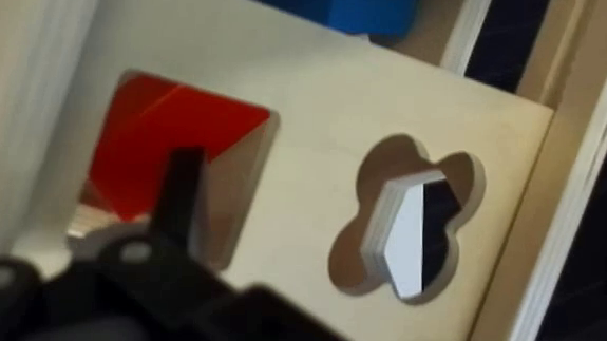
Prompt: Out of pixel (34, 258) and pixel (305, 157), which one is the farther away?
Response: pixel (305, 157)

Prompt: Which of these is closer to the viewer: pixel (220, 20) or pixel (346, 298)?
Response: pixel (220, 20)

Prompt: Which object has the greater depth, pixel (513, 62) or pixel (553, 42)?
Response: pixel (513, 62)

